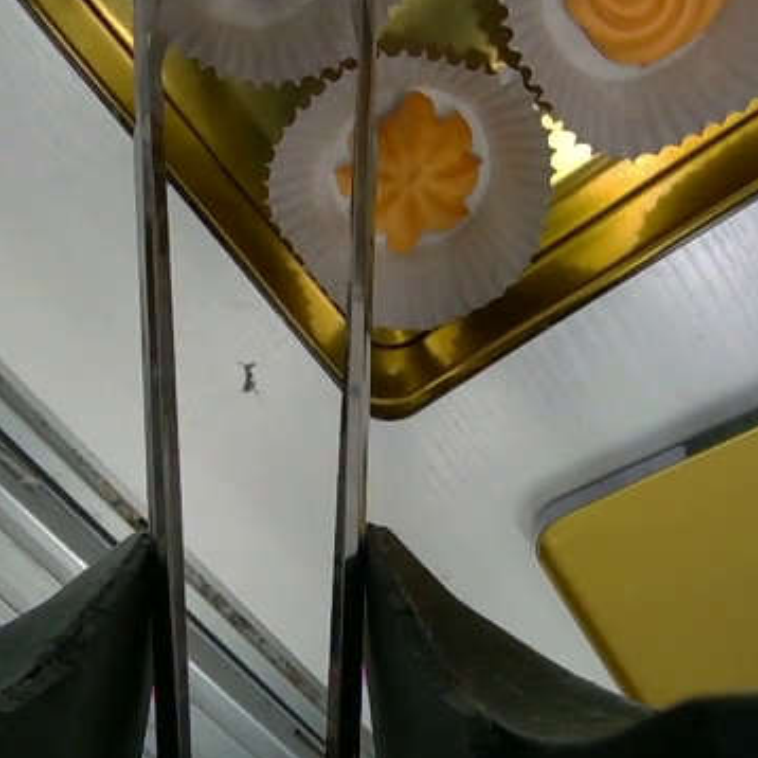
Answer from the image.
Which way could the orange cookie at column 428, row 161 slide in the image and risk hitting the white pleated paper cup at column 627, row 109, right or left?
Right.
If the orange cookie tows the white pleated paper cup behind it, which way is the pair heading in the image, left or right?
Left.
